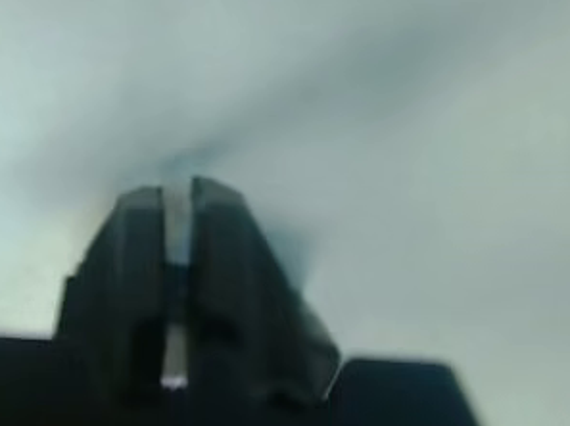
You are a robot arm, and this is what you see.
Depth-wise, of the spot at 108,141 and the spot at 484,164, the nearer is the spot at 108,141.
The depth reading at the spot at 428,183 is 6 inches.
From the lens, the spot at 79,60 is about 4 inches away.
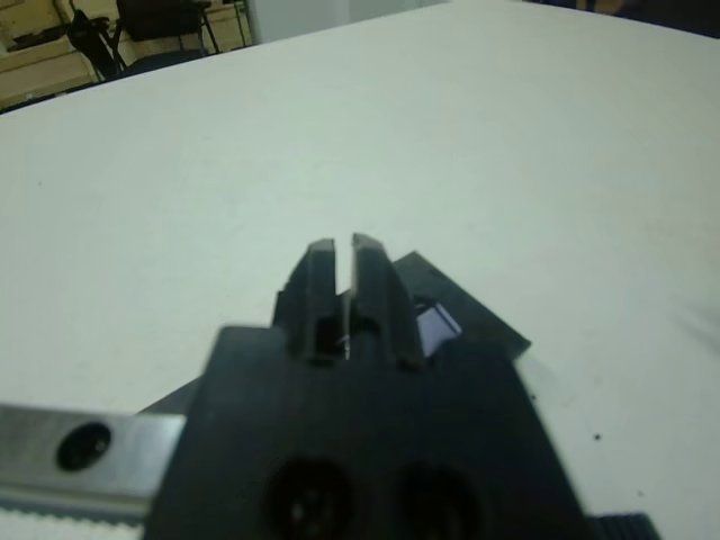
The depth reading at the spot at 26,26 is 61 inches.
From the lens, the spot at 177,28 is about 65 inches away.
